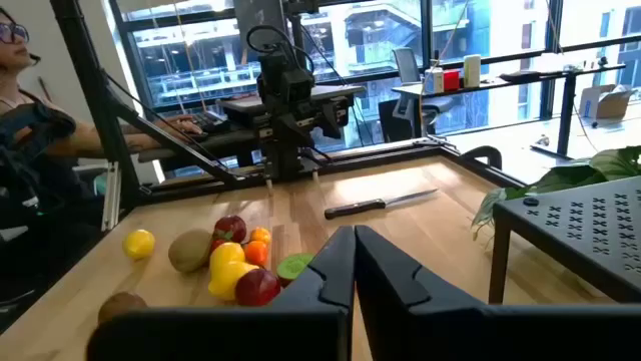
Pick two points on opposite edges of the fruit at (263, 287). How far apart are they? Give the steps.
Real span ≈ 4.6 cm
Opposite edges: (235, 287), (279, 287)
Span in pixels = 279 − 235 = 44 px
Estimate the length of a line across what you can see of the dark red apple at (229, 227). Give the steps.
Real span ≈ 4.6 cm
Opposite edges: (215, 224), (245, 231)
Span in pixels = √((245 − 215)² + (231 − 224)²) = 31 px
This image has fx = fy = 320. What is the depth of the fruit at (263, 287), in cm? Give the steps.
Distance from the camera = focal length × real span ÷ span in pixels = 320 × 4.6 ÷ 44 = 33.5 cm
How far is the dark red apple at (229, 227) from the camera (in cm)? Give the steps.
Distance from the camera = focal length × real span ÷ span in pixels = 320 × 4.6 ÷ 31 = 47.5 cm
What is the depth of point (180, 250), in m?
0.432
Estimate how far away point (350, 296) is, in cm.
6.1
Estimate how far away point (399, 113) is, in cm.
346.6
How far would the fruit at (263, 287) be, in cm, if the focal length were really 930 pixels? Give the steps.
Distance from the camera = focal length × real span ÷ span in pixels = 930 × 4.6 ÷ 44 = 97.2 cm
